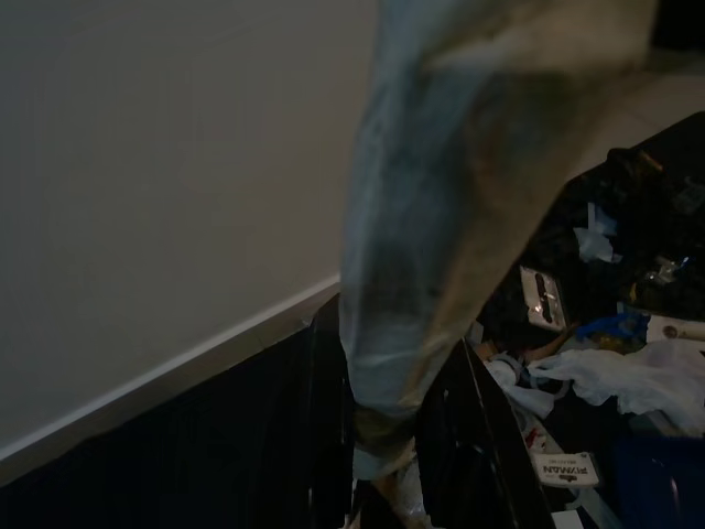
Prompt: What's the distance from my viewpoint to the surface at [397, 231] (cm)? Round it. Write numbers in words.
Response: six centimetres

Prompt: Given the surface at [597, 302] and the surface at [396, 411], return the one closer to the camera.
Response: the surface at [396, 411]

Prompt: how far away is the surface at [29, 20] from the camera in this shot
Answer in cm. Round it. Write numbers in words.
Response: thirty centimetres

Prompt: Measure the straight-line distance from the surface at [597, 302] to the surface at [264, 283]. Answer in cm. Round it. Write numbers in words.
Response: fifty-four centimetres

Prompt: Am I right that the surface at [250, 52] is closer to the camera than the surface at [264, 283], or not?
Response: yes

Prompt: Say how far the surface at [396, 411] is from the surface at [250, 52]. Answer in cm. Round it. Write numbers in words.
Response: forty centimetres

